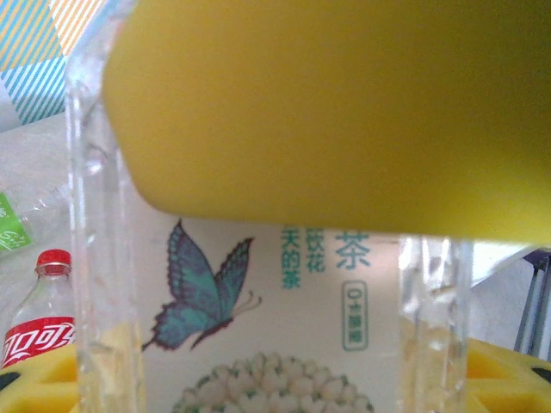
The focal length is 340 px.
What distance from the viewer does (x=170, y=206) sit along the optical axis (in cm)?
5.4

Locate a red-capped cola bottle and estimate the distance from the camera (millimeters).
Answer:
(40,330), 269 millimeters

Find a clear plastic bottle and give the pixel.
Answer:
[267, 310]

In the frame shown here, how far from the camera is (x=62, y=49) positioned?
1.603 feet

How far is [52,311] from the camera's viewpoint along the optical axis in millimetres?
322

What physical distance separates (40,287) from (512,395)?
38.3 centimetres

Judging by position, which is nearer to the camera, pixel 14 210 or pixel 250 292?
pixel 250 292

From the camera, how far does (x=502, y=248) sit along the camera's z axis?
34.1 centimetres

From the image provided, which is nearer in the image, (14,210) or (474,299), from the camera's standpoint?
(14,210)

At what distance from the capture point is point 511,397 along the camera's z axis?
55 millimetres

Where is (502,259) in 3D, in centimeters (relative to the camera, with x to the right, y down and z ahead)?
(25.0, 5.6, 36.0)

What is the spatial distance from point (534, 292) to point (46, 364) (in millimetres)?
598

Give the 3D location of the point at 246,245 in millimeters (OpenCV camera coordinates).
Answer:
(-4, 6, 55)

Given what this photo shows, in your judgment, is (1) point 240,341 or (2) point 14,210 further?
(2) point 14,210

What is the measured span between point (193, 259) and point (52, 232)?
41.8 cm

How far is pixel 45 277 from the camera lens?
33.1 cm

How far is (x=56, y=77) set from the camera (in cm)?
50.3

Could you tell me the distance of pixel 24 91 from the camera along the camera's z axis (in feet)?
1.575

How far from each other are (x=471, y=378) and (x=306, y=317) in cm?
3.6
